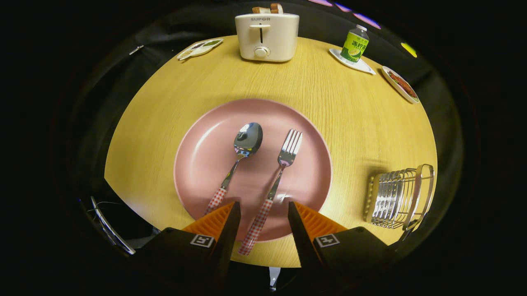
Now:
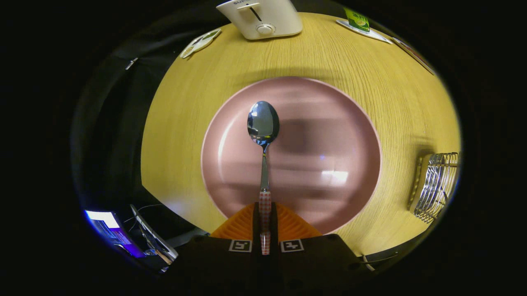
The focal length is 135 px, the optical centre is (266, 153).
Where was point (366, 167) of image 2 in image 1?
[320, 180]
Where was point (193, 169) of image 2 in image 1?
[162, 170]
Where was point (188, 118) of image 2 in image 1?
[167, 119]
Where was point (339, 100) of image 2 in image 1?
[303, 126]
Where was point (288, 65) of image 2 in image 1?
[269, 91]
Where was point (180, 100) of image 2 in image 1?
[164, 101]
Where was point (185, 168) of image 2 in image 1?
[154, 167]
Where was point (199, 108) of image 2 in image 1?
[180, 112]
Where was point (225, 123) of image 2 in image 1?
[203, 130]
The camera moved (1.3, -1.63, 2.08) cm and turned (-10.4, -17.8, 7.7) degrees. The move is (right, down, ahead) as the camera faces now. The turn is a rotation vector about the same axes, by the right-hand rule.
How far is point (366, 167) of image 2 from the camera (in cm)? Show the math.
Match in image 1: (320, 180)
Lens distortion: too large to triangulate
Depth by eye ≈ 11.1 cm
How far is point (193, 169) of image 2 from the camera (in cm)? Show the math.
Match in image 1: (162, 170)
Lens distortion: too large to triangulate
Depth by eye ≈ 19.9 cm
